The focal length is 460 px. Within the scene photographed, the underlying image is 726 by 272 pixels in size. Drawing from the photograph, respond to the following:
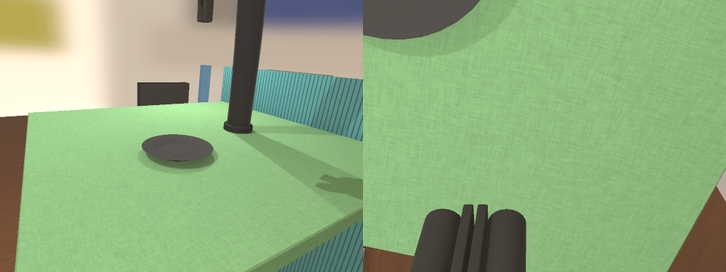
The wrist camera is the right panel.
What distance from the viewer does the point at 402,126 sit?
1.239 feet

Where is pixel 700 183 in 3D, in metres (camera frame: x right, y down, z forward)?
(0.139, 0.043, 0.411)

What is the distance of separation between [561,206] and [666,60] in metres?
0.16

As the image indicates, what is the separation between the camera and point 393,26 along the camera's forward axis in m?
0.32

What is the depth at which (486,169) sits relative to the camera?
400 millimetres

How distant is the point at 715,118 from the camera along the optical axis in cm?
37.8

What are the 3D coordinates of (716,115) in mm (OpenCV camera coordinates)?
(141, -17, 377)

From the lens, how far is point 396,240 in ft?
1.44

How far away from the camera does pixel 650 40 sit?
0.34m

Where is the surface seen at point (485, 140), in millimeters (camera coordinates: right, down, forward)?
(-50, 4, 385)

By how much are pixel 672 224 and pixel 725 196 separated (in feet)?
1.19

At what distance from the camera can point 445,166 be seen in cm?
39.8

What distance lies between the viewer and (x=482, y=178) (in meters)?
0.40

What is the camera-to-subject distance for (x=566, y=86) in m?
0.36
